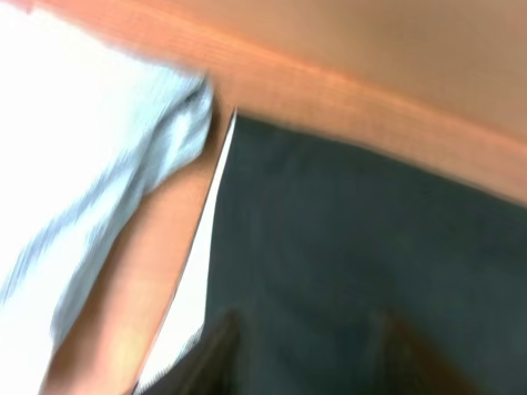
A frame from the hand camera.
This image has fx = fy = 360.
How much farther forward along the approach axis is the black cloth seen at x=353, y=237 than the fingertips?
around 232 mm
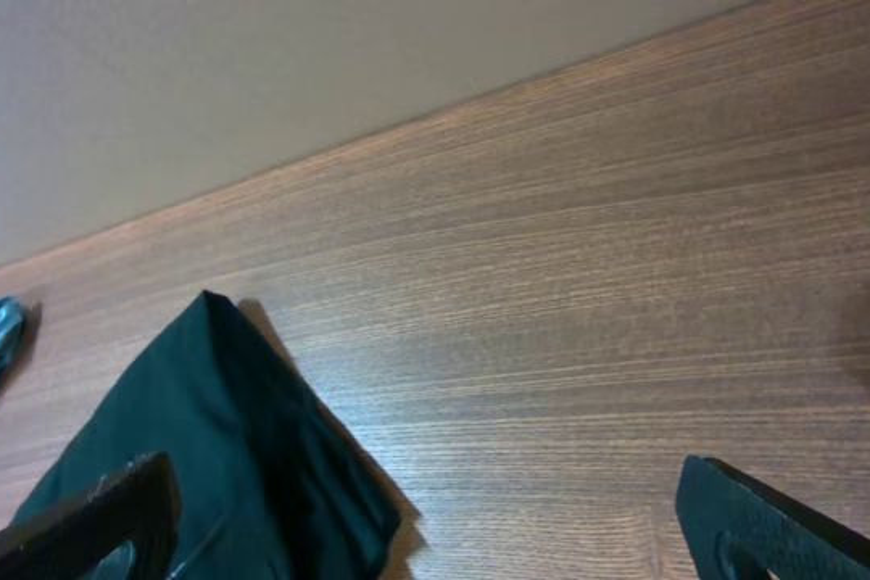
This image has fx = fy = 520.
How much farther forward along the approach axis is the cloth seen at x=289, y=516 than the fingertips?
around 154 mm
